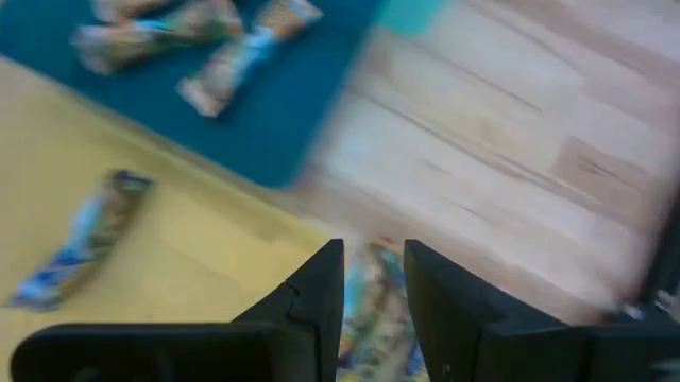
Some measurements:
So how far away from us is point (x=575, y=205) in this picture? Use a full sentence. The camera sees point (x=575, y=205) at a depth of 31.0 centimetres.
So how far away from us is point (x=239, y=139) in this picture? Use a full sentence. The camera sees point (x=239, y=139) at a depth of 31.2 centimetres.
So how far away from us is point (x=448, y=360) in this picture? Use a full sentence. The camera sees point (x=448, y=360) at a depth of 7.2 centimetres.
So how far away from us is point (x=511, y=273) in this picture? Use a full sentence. The camera sees point (x=511, y=273) at a depth of 30.2 centimetres.
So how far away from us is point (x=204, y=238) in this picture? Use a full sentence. The camera sees point (x=204, y=238) at a depth of 30.0 centimetres.
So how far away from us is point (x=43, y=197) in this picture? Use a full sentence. The camera sees point (x=43, y=197) at a depth of 30.1 centimetres.
